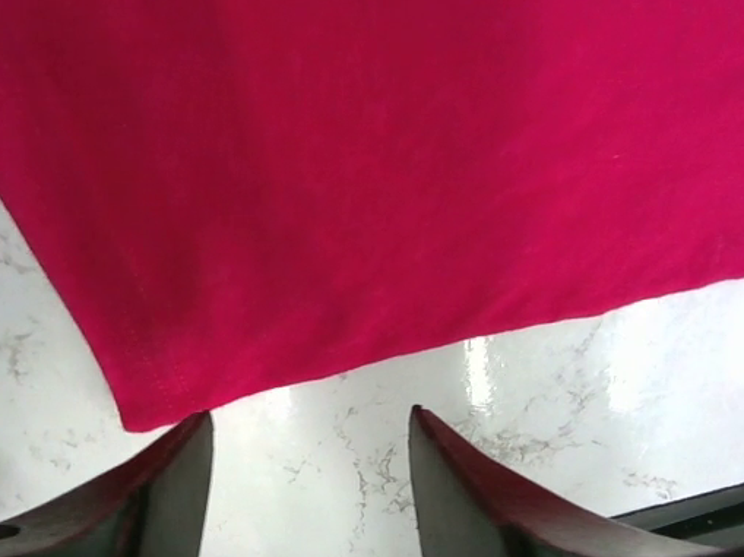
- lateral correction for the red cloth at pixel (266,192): Left.
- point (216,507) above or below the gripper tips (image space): Below.
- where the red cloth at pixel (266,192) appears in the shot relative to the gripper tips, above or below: Above.
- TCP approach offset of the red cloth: 0.04 metres.
